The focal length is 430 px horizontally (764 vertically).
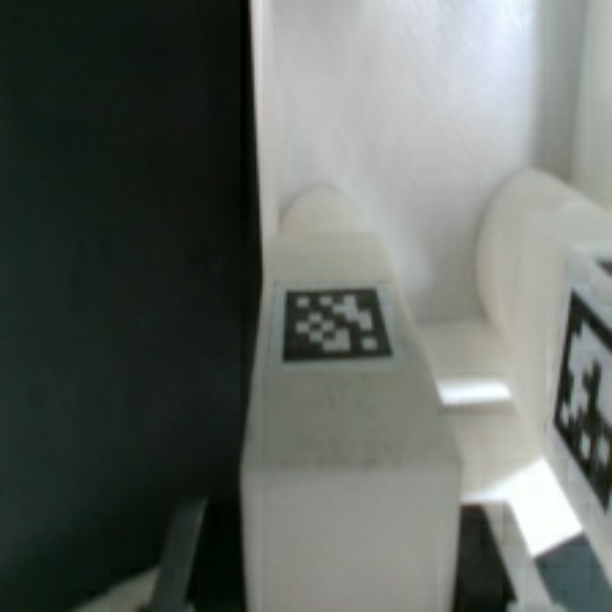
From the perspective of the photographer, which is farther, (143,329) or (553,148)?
(143,329)

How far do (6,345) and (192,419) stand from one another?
2.54 inches

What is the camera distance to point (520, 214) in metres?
0.123

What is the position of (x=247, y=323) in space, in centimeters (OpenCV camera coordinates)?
(-2.2, 0.4, 15.1)

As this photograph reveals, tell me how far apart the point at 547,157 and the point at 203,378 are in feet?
0.391

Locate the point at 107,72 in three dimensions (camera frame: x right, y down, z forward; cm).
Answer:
(-6.2, -3.9, 13.3)

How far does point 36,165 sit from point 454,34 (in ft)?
0.425

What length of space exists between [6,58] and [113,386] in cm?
6.7

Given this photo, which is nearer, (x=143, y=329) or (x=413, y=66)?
(x=413, y=66)

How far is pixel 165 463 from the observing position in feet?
0.531

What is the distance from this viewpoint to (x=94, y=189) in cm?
14.0

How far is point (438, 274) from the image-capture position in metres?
0.135

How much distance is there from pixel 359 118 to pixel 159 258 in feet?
0.235

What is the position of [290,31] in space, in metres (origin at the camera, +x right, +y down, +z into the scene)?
(-0.005, -0.041, 0.117)

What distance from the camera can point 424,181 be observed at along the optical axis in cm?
12.9

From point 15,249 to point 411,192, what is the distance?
0.129m

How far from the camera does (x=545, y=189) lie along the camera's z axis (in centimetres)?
12.3

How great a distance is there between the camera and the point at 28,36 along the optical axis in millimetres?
130

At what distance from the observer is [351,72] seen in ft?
0.395

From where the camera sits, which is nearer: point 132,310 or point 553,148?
point 553,148

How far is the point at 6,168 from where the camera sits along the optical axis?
138 millimetres
